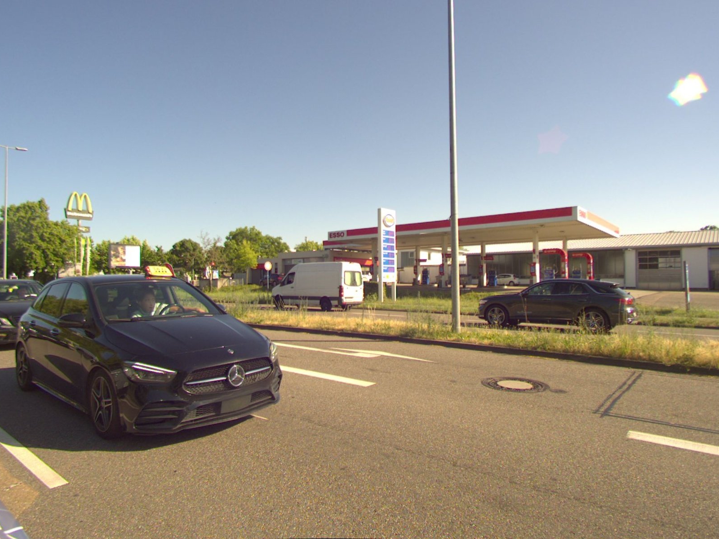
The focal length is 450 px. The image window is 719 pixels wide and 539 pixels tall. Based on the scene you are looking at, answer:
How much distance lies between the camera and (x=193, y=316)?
4.99 metres

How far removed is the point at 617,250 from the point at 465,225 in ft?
79.8

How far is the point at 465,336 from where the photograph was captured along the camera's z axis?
9.49 m

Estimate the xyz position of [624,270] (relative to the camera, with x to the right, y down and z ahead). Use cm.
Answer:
(2867, 11, 5039)

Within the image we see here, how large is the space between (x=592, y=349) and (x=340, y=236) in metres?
37.7

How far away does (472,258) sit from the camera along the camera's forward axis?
6099 cm

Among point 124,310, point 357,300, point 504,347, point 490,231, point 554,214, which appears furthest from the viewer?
point 490,231

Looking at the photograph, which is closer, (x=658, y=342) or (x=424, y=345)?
(x=658, y=342)

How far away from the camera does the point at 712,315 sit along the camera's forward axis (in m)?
20.2

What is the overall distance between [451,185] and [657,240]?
51.6 meters

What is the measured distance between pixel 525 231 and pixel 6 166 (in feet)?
126

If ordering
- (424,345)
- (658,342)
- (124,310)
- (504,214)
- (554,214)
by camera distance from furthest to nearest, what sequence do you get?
(504,214), (554,214), (424,345), (658,342), (124,310)

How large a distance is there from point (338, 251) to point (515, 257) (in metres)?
22.3

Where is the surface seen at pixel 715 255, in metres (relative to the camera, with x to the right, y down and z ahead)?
(34.81, -1.31, 46.15)

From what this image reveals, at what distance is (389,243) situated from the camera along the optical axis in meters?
32.1

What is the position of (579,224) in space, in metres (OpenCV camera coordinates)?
(16.43, -3.30, 34.65)

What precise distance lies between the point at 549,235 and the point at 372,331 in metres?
36.5

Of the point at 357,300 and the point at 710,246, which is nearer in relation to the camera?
the point at 357,300

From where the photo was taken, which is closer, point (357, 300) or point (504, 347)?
point (504, 347)

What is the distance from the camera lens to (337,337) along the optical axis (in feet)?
35.3

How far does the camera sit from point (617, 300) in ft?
43.9

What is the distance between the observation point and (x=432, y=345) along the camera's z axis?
369 inches

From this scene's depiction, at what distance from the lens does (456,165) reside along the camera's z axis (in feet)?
33.0
